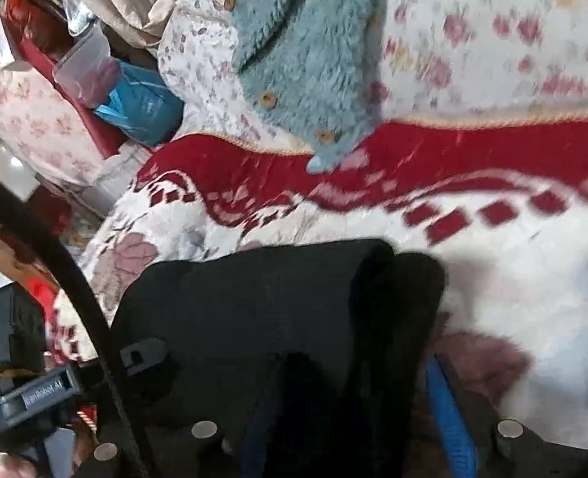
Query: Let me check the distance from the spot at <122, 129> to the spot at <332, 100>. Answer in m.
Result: 0.844 m
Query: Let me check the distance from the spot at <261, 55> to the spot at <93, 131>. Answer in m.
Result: 0.736 m
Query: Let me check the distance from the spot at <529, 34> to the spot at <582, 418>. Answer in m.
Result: 0.271 m
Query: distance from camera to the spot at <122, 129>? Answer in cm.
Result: 94.7 cm
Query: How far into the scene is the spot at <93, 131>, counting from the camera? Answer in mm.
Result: 903 mm
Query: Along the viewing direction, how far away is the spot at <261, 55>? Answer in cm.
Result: 44.1 cm
